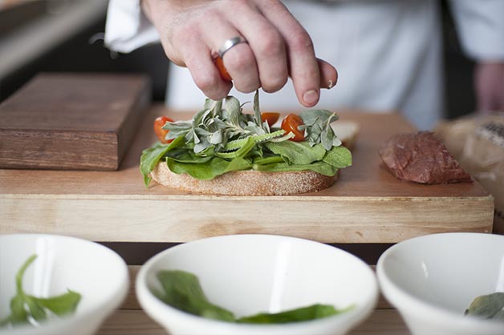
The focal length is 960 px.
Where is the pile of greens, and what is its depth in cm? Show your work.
Pixel: (245, 143)
Edge pixels: (143, 151), (340, 142)
Size in pixels = √((340 - 143)² + (151 - 142)²) = 197 px
True size ≈ 15.9 cm
Depth = focal length × true size / size in pixels = 960 × 15.9 / 197 = 77.5 cm
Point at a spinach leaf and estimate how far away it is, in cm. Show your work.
Pixel: (208, 167)
Edge pixels: (169, 168), (251, 165)
Size in pixels = √((251 - 169)² + (168 - 165)²) = 82 px
True size ≈ 6.4 cm
Depth = focal length × true size / size in pixels = 960 × 6.4 / 82 = 74.9 cm
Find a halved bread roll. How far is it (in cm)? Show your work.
Pixel: (245, 182)
Edge pixels: (152, 179), (332, 183)
Size in pixels = √((332 - 152)² + (183 - 179)²) = 180 px
True size ≈ 14.3 cm
Depth = focal length × true size / size in pixels = 960 × 14.3 / 180 = 76.3 cm
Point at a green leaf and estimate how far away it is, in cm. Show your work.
Pixel: (292, 315)
Edge pixels: (238, 321), (340, 311)
Size in pixels = √((340 - 238)² + (321 - 311)²) = 102 px
True size ≈ 6.7 cm
Depth = focal length × true size / size in pixels = 960 × 6.7 / 102 = 63.1 cm
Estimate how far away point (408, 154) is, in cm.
81.4
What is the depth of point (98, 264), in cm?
64.7
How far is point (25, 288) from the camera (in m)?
0.66
